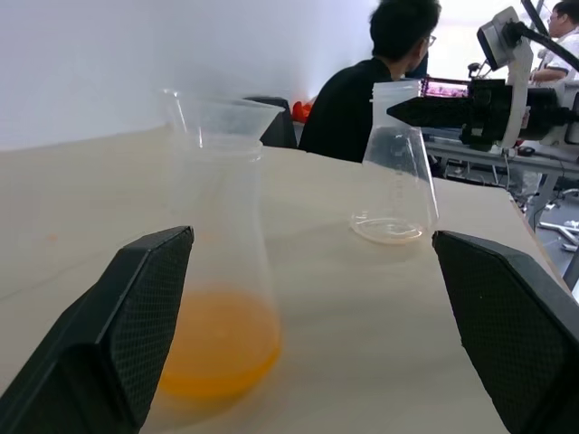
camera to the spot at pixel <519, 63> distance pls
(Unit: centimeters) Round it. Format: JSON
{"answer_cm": 28}
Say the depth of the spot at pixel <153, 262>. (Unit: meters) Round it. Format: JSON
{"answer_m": 0.07}
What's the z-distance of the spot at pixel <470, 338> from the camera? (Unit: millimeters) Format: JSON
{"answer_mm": 79}
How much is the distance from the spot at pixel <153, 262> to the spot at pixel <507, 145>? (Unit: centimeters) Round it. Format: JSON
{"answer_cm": 32}
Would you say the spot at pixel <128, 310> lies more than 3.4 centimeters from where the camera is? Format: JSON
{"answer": true}
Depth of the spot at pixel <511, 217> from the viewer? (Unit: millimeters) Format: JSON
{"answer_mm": 534}
